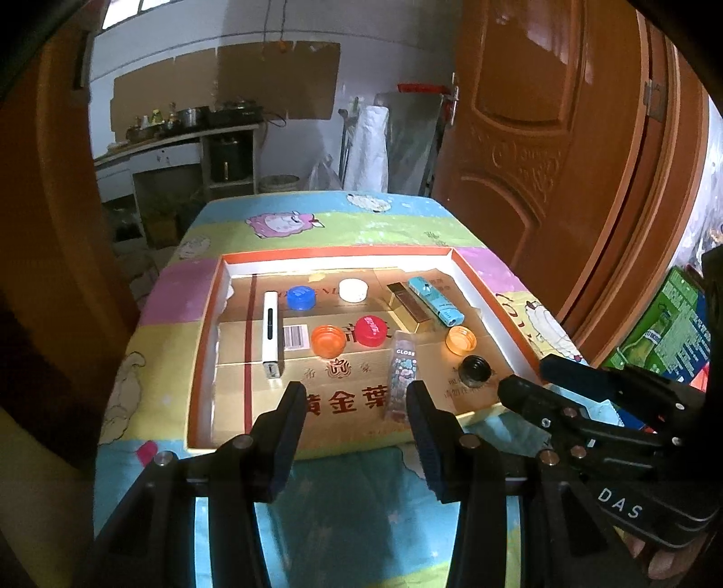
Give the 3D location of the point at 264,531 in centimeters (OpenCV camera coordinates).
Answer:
(-6.0, 13.7, 13.0)

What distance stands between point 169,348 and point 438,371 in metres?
0.256

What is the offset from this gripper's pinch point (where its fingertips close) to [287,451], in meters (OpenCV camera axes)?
(-0.024, 0.011, -0.046)

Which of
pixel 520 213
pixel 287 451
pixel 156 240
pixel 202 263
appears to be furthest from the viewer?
pixel 156 240

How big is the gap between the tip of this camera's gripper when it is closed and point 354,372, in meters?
0.101

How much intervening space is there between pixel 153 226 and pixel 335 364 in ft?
6.137

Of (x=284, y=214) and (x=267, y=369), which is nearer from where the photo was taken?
(x=267, y=369)

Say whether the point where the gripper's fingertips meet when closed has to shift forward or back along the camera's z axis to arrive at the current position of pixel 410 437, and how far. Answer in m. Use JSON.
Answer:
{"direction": "forward", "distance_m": 0.058}

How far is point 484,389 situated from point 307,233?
1.080 ft

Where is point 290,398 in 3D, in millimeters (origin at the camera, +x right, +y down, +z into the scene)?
(-27, 33, 106)

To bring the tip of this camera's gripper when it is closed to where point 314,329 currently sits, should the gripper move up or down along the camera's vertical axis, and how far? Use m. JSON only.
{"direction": "up", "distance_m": 0.023}

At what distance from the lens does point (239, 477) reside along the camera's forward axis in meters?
0.062

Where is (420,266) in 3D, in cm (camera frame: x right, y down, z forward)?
(8.2, -6.6, 35.9)

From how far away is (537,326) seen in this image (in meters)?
0.312

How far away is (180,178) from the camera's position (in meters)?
1.365

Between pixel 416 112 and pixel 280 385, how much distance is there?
1.895m

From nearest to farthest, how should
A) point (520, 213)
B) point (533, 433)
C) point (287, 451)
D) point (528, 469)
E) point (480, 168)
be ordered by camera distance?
point (528, 469) < point (287, 451) < point (533, 433) < point (520, 213) < point (480, 168)

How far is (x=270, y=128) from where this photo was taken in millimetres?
1577

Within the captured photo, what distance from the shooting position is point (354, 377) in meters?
0.227

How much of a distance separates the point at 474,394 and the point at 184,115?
74.36 inches

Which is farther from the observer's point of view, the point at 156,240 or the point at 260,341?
the point at 156,240

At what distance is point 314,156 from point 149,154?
1.203 m

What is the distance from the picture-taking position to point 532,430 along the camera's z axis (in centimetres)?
20.2

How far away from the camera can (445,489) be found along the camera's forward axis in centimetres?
6.5

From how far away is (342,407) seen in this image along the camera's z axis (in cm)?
20.7

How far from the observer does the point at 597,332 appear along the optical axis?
47.2 centimetres

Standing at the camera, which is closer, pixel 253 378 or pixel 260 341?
pixel 253 378
